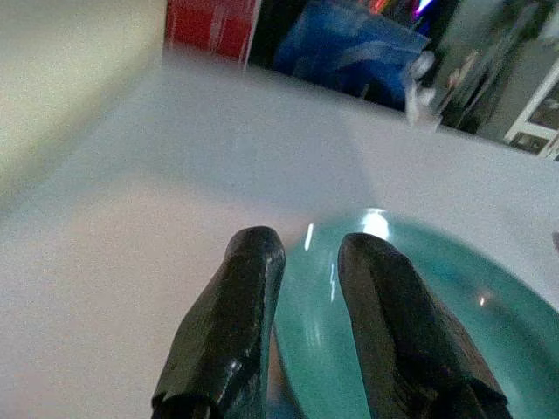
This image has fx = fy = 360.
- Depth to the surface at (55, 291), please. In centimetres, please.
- roughly 18.7 centimetres
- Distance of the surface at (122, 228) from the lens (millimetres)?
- roughly 233 millimetres
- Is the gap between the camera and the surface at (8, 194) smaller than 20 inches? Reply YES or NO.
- YES
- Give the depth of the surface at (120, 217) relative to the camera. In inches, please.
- roughly 9.4 inches
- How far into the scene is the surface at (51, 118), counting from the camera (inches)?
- roughly 11.3 inches
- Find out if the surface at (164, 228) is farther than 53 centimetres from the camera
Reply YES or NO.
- NO
